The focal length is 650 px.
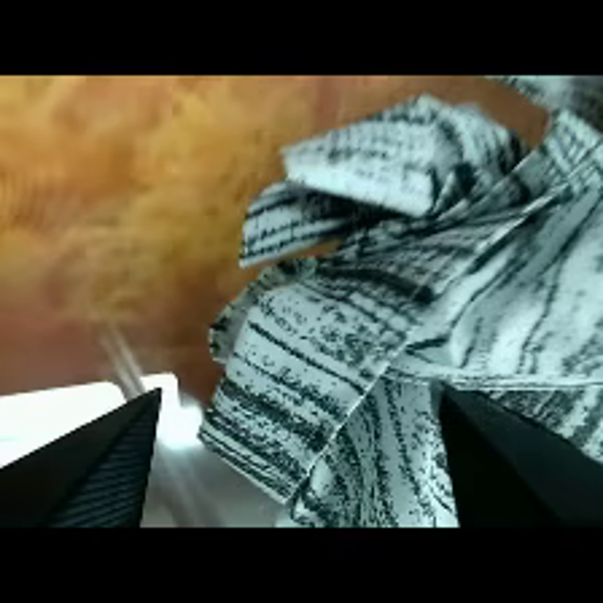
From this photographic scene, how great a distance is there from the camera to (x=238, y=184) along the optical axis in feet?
0.72

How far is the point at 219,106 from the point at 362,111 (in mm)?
56

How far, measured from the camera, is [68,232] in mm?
200

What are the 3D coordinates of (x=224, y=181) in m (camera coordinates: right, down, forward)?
(-0.019, -0.044, 0.218)

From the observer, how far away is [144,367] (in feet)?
0.77

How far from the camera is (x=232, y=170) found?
21.8 cm

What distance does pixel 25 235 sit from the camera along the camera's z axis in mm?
195

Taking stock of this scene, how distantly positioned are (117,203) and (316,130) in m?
0.07

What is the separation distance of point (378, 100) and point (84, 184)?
0.11 metres

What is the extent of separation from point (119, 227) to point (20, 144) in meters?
0.04

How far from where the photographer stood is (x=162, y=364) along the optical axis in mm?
237

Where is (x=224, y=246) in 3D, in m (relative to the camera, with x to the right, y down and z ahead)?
(-0.020, -0.023, 0.228)

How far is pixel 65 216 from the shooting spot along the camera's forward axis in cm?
19.8

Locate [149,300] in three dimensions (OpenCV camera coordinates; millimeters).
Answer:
(-45, -4, 223)

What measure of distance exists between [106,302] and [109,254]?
0.02 metres

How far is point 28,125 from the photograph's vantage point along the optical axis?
7.17 inches

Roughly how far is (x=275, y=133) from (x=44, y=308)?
0.10m

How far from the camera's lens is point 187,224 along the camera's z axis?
21.8 cm
